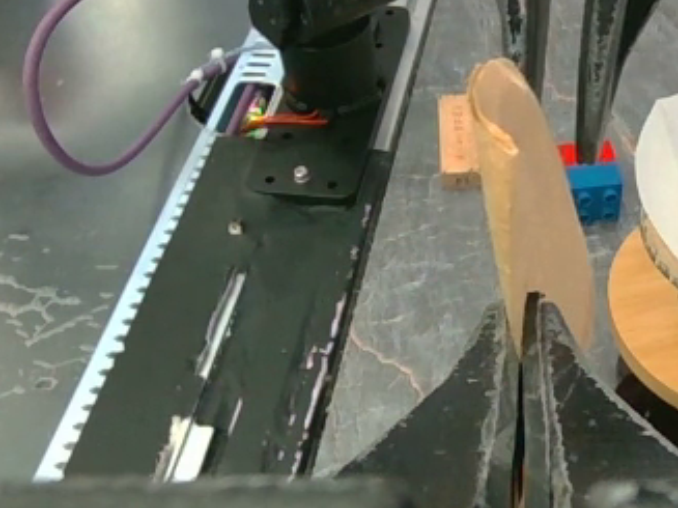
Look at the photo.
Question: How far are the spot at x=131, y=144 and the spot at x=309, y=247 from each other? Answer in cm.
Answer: 15.9 cm

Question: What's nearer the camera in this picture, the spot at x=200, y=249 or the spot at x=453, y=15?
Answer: the spot at x=200, y=249

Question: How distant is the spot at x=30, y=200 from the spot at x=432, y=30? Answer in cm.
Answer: 29.9 cm

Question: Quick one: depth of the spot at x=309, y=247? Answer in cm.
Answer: 55.3 cm

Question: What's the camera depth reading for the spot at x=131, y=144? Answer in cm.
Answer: 63.4 cm

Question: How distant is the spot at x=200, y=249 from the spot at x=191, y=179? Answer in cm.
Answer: 6.1 cm

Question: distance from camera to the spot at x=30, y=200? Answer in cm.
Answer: 61.0 cm

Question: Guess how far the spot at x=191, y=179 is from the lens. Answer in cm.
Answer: 60.4 cm

